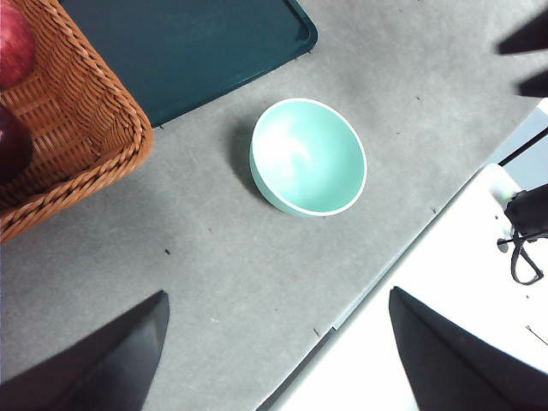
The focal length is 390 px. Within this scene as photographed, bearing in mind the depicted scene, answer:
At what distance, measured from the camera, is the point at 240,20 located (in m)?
0.450

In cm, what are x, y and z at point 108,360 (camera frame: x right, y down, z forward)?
(-3.8, 3.4, 8.6)

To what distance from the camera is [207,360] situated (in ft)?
1.077

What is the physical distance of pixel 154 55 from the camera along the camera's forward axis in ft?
1.290

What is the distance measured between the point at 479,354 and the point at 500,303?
0.445 m

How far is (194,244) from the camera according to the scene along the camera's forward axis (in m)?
0.353

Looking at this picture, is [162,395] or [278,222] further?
[278,222]

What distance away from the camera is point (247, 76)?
0.427 meters

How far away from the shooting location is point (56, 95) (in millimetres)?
335

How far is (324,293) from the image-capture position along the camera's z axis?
38.8 cm

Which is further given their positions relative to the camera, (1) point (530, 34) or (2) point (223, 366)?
(2) point (223, 366)

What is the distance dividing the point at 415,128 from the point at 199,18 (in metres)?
0.297

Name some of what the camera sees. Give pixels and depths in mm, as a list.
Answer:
- plum [13,141]: 267 mm
- teal bowl [308,157]: 431 mm

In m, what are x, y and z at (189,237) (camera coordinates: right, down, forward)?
(-0.083, 0.029, 0.353)

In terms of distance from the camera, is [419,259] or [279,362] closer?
[279,362]

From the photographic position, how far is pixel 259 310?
358mm

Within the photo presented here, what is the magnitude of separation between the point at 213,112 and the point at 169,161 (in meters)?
0.073

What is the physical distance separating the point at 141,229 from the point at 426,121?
0.389 meters
